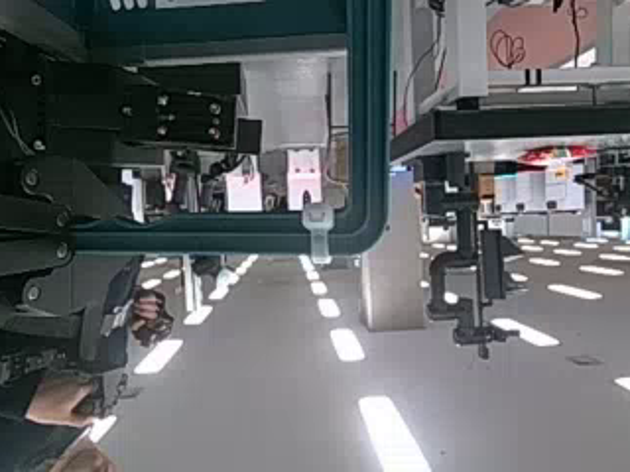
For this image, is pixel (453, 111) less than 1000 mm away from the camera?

no

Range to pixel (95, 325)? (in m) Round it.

around 0.98 m

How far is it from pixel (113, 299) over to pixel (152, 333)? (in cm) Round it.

around 21 cm

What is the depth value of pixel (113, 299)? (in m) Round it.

around 1.01 m

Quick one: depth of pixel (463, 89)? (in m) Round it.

around 1.40 m

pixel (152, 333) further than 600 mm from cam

yes

